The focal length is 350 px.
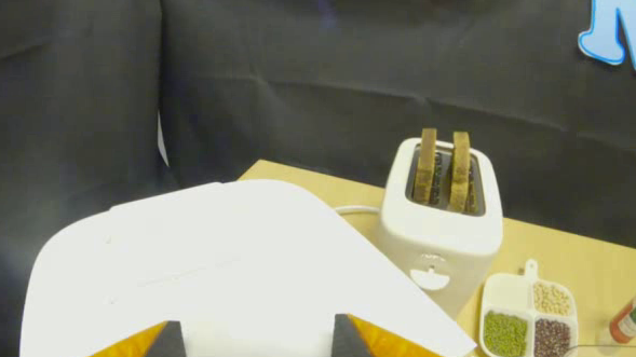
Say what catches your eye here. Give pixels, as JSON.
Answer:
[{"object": "white toaster", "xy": [437, 217]}, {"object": "white rice cooker", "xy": [205, 249]}]

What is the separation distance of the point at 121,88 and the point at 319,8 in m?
0.443

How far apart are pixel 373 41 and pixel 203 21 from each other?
14.46 inches

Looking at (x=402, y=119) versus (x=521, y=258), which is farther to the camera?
(x=402, y=119)

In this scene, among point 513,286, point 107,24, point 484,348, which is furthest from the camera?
point 107,24

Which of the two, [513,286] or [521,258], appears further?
[521,258]

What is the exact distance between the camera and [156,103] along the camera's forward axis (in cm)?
70.5

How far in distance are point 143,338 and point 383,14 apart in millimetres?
633

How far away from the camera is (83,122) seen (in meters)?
0.550

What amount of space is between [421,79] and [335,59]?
0.551 feet

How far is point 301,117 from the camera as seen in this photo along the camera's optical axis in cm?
70.8

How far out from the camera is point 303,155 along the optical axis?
756 mm

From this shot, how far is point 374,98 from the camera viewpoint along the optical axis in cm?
64.2

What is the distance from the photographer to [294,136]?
739 millimetres

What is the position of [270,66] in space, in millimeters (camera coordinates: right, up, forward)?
(-90, 262, 668)

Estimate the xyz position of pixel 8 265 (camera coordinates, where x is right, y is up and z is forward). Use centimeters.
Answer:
(-58.8, -19.8, 44.4)

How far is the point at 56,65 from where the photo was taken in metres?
0.459

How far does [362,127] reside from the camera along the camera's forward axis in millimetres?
680
